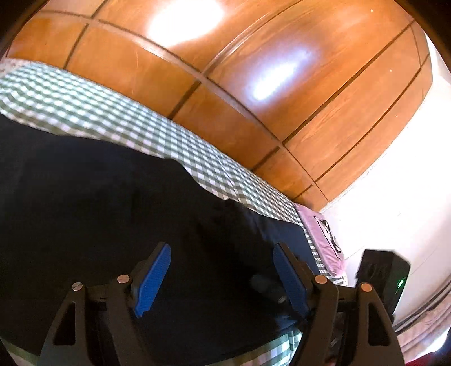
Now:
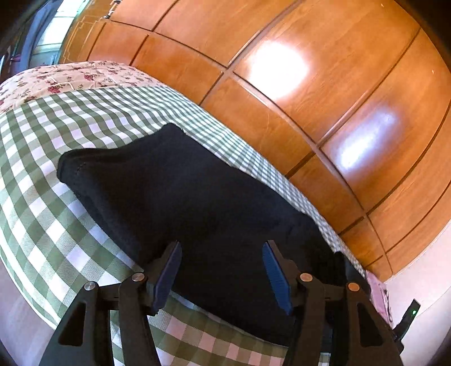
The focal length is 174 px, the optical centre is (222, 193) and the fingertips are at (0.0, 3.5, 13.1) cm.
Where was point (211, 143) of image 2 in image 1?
[52, 109]
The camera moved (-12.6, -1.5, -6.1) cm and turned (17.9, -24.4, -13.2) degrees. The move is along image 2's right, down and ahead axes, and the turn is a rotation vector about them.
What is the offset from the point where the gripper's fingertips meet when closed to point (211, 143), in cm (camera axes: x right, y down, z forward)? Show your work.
Match in image 1: (52, 109)
Lens distortion: too large to triangulate
Estimated depth ≈ 33.5 cm
Right of the camera ≈ -2.2 cm
Down from the camera ≈ -10.0 cm
Offset = (right, down, depth) − fingertips = (-2.2, -10.0, 33.5) − (0.0, 3.5, 13.1) = (-2.2, -13.5, 20.4) cm
Between the fingers? no
